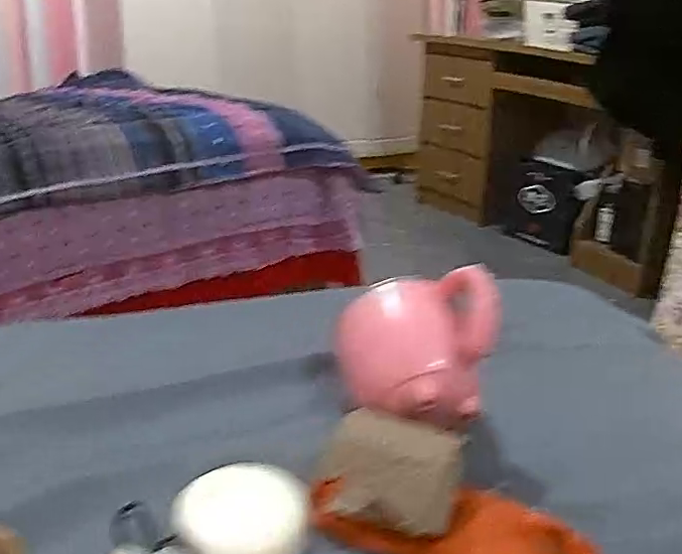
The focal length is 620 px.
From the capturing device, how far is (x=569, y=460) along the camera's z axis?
318 mm

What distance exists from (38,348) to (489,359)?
0.309 metres

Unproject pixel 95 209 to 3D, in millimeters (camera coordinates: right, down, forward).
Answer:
(-432, -135, 1055)

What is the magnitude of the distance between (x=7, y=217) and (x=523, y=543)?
99.5 cm

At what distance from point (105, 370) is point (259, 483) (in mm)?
154

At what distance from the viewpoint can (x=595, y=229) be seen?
2081 millimetres

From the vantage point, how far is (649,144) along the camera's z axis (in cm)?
175.2

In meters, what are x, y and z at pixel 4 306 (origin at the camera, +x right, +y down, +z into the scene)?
(-0.594, 0.033, 0.997)

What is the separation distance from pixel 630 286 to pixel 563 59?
77.1cm

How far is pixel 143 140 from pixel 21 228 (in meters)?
0.288

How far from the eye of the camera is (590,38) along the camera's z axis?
72.24 inches

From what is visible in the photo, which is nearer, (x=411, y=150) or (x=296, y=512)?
(x=296, y=512)

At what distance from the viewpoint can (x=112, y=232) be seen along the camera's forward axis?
3.559 feet

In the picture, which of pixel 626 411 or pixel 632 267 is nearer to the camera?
pixel 626 411

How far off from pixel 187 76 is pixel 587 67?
1.557 m

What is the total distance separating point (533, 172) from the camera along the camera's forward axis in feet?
7.452

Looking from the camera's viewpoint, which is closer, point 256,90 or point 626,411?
point 626,411

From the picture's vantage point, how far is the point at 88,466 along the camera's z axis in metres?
0.290

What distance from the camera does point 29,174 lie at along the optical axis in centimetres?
100.5

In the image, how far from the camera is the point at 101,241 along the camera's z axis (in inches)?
42.45

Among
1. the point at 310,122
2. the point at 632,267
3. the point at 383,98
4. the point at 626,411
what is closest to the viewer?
the point at 626,411

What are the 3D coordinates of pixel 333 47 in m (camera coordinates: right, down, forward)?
(-0.005, -1.097, 2.835)

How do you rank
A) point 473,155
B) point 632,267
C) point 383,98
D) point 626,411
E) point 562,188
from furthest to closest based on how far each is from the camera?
point 383,98
point 473,155
point 562,188
point 632,267
point 626,411
